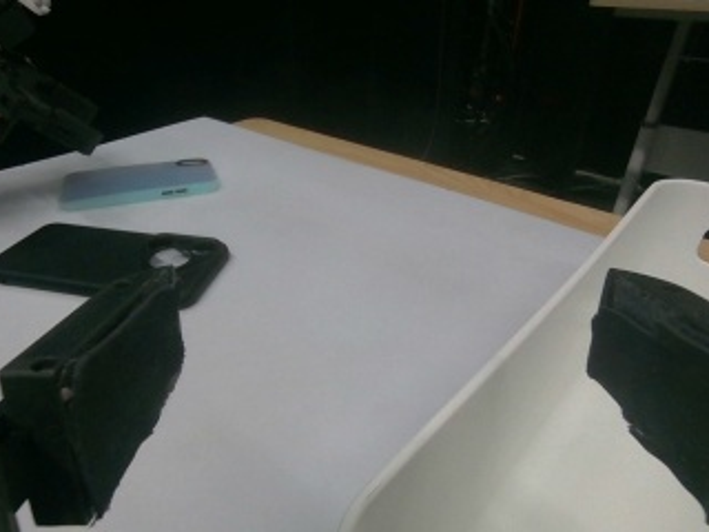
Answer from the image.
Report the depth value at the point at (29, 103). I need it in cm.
36.1 centimeters

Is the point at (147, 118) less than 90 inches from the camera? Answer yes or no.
Yes

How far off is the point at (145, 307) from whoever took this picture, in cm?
7.8 centimeters

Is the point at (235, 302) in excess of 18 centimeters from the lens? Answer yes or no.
Yes

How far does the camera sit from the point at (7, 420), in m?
0.061 meters

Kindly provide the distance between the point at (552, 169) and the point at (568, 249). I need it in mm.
1576 millimeters

